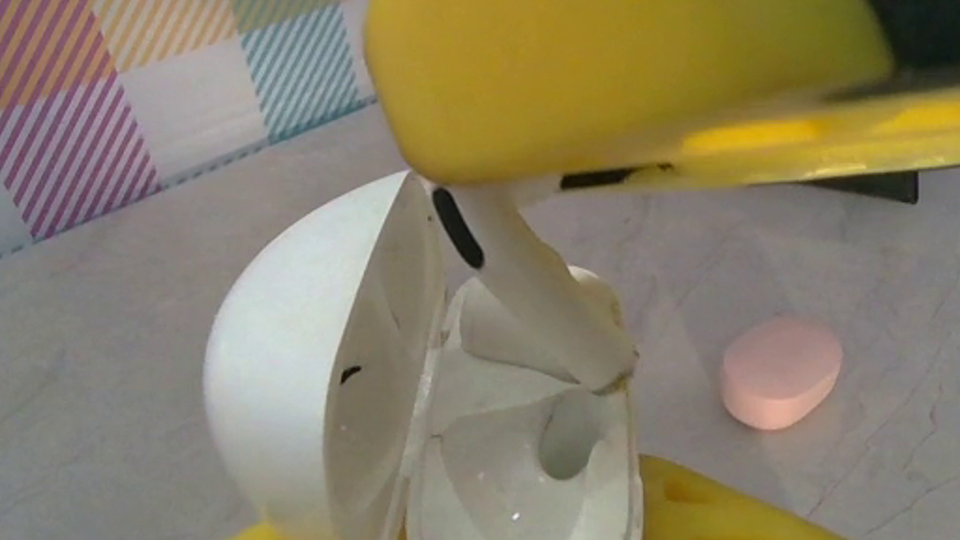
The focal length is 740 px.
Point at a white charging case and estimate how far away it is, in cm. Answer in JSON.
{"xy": [518, 516], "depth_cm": 6.0}
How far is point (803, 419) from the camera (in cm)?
32.6
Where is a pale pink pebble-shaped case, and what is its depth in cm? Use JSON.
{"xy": [780, 372], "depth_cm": 31.8}
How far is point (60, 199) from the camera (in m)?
0.489
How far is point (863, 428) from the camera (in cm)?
32.1
